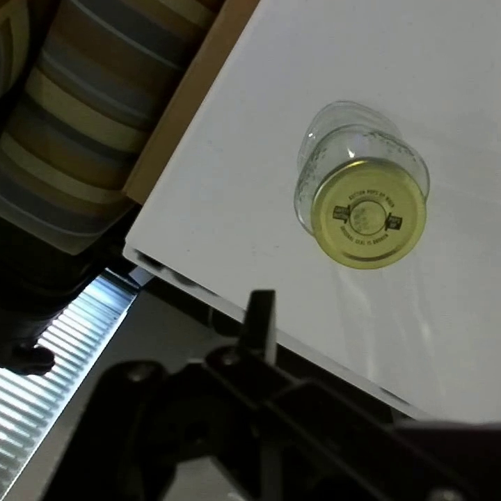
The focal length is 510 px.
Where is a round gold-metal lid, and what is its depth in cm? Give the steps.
Pixel: (368, 209)
Opposite edges: (322, 249), (414, 180)
Apparent span = √((414 − 322)² + (249 − 180)²) = 115 px
Actual span ≈ 6.5 cm
Depth = focal length × actual span / apparent span = 510 × 6.5 / 115 = 28.8 cm
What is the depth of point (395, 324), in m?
0.53
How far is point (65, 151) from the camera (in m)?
0.50
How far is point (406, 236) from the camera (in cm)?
29.1
